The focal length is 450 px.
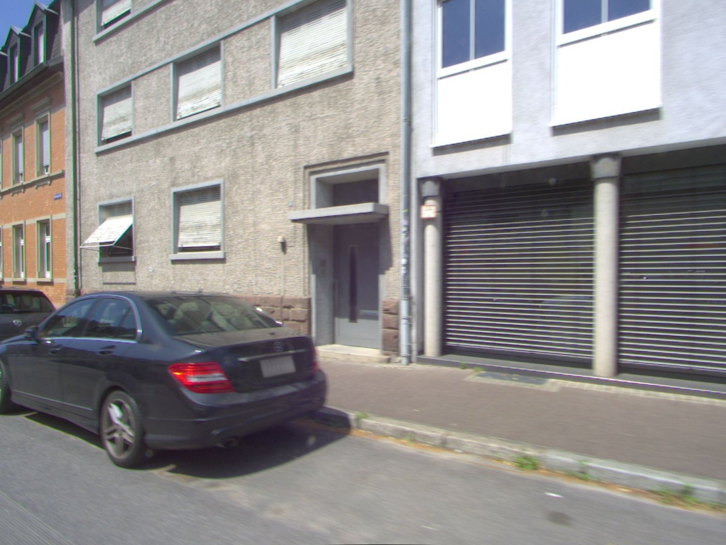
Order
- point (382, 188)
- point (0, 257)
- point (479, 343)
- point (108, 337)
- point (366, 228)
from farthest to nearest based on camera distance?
point (0, 257)
point (366, 228)
point (382, 188)
point (479, 343)
point (108, 337)

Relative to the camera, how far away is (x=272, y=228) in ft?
29.3

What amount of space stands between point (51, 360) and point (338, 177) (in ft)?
17.0

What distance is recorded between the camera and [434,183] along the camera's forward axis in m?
6.88

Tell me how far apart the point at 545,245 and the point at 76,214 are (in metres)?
13.8

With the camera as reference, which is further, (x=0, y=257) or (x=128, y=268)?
(x=0, y=257)

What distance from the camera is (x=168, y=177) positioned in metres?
11.0

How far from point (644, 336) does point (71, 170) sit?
1572cm

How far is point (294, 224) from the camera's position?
8.56 metres

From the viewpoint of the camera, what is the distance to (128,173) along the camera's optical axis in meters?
12.2

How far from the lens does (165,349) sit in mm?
3558

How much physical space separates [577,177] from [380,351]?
13.2 ft

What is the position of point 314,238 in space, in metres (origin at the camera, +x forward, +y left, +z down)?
(8.33, 0.90, -0.61)

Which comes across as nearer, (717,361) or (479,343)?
(717,361)

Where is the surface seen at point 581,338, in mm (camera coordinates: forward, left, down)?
(6047, -3020, 871)

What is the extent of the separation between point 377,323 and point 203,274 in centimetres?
451

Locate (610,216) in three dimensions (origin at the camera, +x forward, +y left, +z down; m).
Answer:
(5.47, -3.10, -0.66)

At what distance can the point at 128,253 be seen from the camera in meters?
12.6

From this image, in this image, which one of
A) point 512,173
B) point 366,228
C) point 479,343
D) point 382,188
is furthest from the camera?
point 366,228

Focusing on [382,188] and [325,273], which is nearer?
[382,188]

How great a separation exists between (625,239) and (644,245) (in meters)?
0.22

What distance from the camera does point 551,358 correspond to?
20.8 feet

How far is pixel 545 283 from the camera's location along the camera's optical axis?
625 cm
